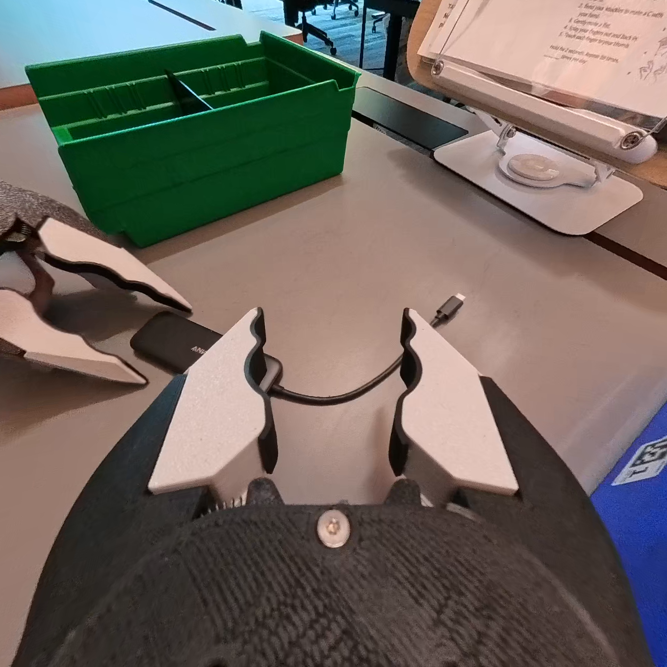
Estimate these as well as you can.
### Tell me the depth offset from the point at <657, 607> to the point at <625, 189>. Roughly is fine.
27 cm

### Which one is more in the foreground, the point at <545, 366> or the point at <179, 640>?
the point at <179, 640>

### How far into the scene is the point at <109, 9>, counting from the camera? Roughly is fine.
80 cm

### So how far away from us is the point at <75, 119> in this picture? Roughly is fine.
33 cm

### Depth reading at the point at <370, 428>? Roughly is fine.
19 cm

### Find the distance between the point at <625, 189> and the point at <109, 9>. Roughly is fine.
133 cm

